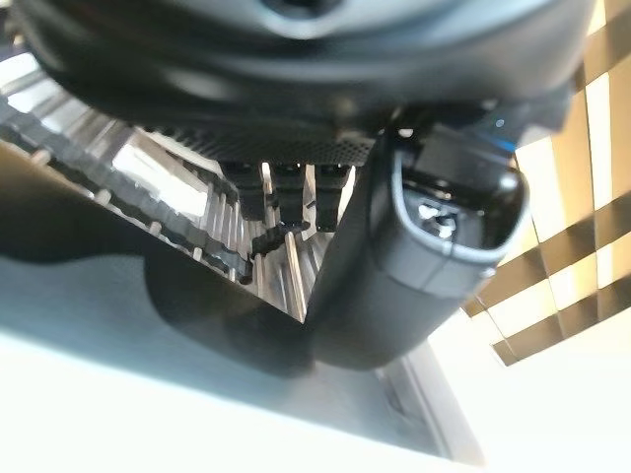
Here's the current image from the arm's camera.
**Question:** What's the distance from my viewpoint to pixel <104, 431>? I need it in inches. Tell me briefly.
**Answer:** Depth: 2.4 inches.

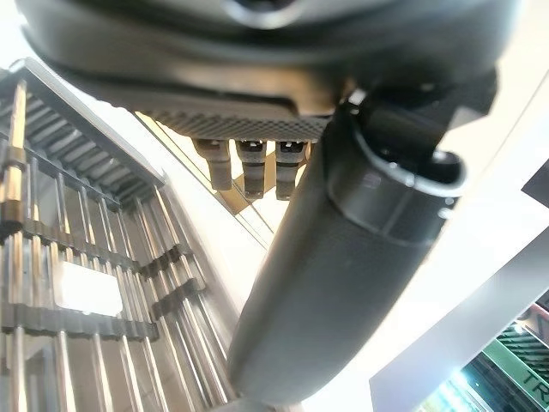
**Question:** What's the distance from my viewpoint to pixel <79, 182>? I need it in inches. Tell me briefly.
**Answer:** Depth: 14.1 inches.

